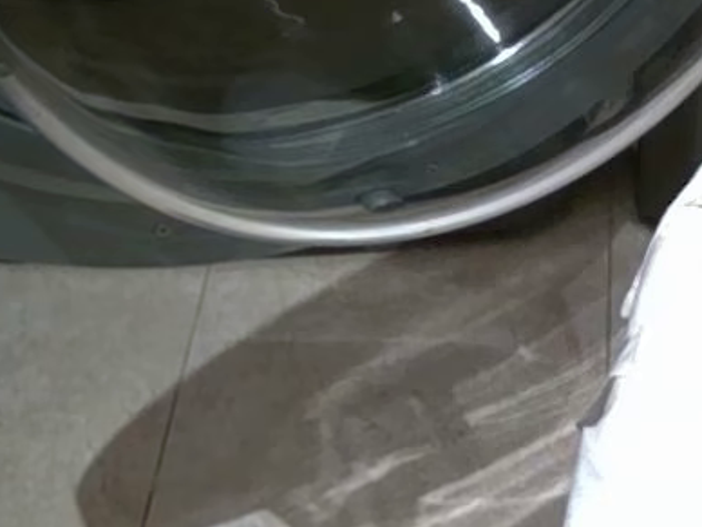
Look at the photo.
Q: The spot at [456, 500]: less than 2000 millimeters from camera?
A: Yes.
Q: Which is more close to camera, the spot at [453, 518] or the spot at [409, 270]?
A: Comparing the spot at [453, 518] with the spot at [409, 270], the nearer to the camera is the spot at [453, 518].
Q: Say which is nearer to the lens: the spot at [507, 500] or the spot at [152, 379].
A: From the camera's viewpoint, the closer of the spot at [507, 500] and the spot at [152, 379] is the spot at [507, 500].
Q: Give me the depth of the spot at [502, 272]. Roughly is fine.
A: The z-distance from the camera to the spot at [502, 272] is 1043 millimeters.
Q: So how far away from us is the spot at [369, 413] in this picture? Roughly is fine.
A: In camera coordinates, the spot at [369, 413] has a depth of 990 millimeters.
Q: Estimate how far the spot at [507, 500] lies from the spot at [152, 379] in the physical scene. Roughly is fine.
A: The distance separating the spot at [152, 379] and the spot at [507, 500] is roughly 328 millimeters.
